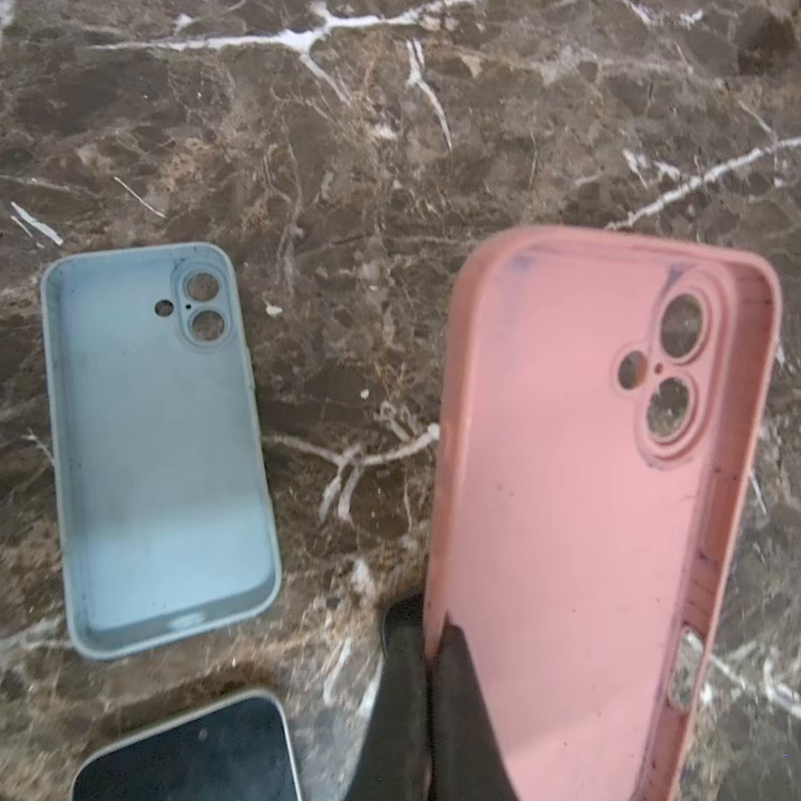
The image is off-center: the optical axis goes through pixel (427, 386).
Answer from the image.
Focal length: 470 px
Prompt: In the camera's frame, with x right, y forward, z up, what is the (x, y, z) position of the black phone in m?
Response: [-0.078, 0.170, -0.126]

